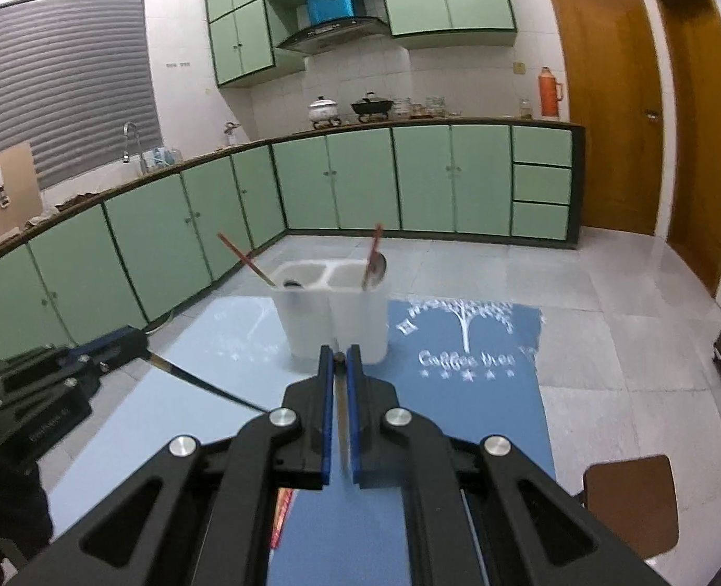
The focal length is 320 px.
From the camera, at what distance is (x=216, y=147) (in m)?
2.26

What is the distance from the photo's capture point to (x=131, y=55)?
1309 mm

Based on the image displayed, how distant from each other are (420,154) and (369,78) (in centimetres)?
91.7

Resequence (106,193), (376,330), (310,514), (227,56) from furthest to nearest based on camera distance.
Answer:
(227,56) → (106,193) → (376,330) → (310,514)

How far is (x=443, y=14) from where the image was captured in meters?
1.31

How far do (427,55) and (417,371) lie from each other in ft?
7.77

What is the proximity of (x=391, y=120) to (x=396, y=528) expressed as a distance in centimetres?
223.7

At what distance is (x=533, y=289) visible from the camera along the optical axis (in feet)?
4.66

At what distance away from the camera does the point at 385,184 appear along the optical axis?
1996 millimetres

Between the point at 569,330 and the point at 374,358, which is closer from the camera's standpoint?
the point at 374,358

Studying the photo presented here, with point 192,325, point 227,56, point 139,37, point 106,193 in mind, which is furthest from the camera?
point 227,56

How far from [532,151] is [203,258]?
2.02m

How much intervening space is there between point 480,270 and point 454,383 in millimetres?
1396

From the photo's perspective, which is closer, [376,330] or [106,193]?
[376,330]

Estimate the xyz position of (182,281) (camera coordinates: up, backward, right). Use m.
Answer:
(0.054, -1.589, -0.992)

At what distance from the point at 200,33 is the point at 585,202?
3.41 metres

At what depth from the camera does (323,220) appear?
233.0 centimetres

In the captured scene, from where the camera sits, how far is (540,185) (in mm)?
1601

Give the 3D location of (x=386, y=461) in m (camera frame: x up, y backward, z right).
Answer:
(-0.042, -0.071, 0.007)

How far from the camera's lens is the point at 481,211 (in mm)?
1843

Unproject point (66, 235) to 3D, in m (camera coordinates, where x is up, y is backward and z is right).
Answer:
(0.236, -0.941, -1.283)

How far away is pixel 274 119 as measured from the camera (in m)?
2.55

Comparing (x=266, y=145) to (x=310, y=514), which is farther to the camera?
(x=266, y=145)
